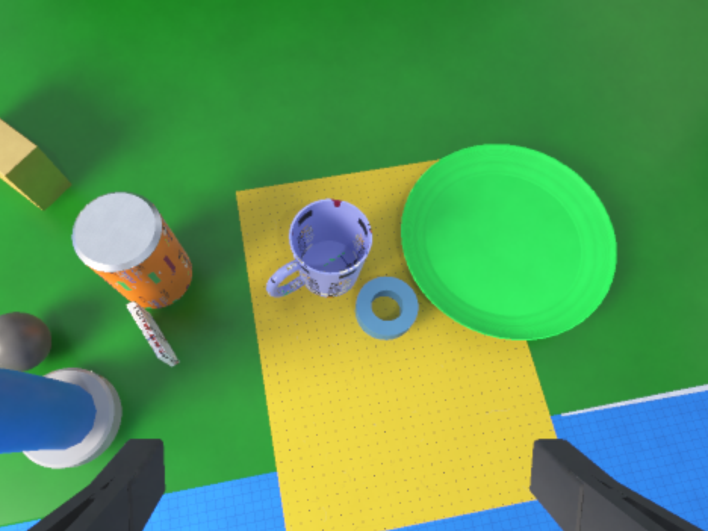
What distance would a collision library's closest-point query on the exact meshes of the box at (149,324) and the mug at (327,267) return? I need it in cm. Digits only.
11
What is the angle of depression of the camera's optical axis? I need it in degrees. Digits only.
67
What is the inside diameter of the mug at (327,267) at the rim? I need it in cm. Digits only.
7
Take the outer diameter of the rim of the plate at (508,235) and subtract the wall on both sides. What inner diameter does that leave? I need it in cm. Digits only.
22
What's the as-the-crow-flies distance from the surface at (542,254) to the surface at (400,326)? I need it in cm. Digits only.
18
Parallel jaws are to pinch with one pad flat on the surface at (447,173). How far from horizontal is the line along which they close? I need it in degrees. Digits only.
66
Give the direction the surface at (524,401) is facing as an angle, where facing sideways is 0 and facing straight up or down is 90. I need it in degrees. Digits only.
90
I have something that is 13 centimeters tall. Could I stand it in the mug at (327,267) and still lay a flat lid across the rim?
no
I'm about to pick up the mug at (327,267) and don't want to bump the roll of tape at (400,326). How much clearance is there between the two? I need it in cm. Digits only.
1
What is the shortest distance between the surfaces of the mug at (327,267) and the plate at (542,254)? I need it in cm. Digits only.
4
